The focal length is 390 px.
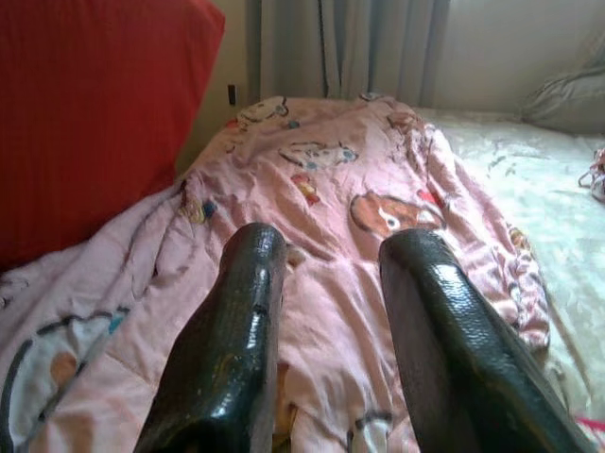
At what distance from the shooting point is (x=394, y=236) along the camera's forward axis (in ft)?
0.325

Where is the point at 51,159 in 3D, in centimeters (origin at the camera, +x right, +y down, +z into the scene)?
(-29.6, -8.0, 44.4)

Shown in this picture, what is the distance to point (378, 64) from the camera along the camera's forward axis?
55.13 inches

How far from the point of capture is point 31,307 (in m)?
0.431

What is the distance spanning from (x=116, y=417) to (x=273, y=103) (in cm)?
102.0

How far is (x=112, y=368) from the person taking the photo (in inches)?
16.01

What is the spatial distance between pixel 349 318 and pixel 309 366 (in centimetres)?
9.1

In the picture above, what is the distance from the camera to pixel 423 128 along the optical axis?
107.0 centimetres

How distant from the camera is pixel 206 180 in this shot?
79.5 centimetres

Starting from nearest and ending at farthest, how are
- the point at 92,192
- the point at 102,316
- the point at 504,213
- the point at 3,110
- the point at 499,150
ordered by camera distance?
1. the point at 3,110
2. the point at 102,316
3. the point at 92,192
4. the point at 504,213
5. the point at 499,150

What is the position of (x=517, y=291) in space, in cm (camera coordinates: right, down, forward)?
(32.4, 9.8, 57.1)

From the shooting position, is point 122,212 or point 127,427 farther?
point 122,212

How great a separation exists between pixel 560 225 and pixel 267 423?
2.940ft

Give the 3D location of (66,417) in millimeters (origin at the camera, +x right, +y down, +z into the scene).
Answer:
(-223, 181, 358)

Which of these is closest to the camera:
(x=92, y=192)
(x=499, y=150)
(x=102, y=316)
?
(x=102, y=316)

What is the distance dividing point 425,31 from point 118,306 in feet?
4.281

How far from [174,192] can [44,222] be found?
309 mm

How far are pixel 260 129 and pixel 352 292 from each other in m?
0.677

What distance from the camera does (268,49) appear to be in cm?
134.3

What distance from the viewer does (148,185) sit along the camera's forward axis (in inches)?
27.69

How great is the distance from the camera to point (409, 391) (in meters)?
0.082

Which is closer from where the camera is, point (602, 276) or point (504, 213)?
point (602, 276)
